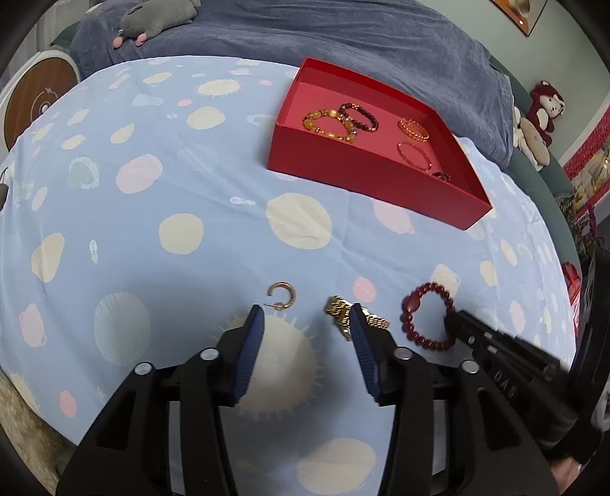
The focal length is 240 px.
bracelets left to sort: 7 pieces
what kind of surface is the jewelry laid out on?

it's on a light blue cloth with cream and pink spots.

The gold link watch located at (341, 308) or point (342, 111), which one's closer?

The gold link watch located at (341, 308).

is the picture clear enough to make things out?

yes, it's fairly clear and evenly lit, though a bit soft in places.

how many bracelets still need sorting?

there are 7 pieces left to sort.

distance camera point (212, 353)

7.6 centimeters.

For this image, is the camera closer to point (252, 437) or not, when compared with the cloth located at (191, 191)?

Yes.

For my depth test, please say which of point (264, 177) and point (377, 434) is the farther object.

Point (264, 177).

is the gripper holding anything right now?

no, its jaws are open and don't seem to be holding anything.

